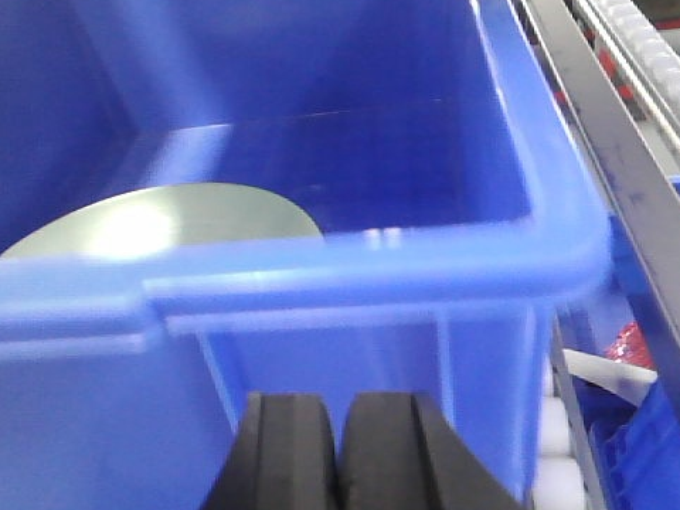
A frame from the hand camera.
**Question:** Tell me the distance from the viewpoint to pixel [575, 499]. Answer in a sentence.
**Answer:** Measured from the camera, pixel [575, 499] is 32.0 centimetres away.

**Question:** What distance separates pixel [659, 452] from the camera? Answer in a sentence.
**Answer:** The estimated depth of pixel [659, 452] from the camera is 65.6 centimetres.

**Question:** How far away from the viewer does pixel [190, 7] sit? Answer in a sentence.
**Answer:** Pixel [190, 7] has a depth from the camera of 59.0 centimetres.

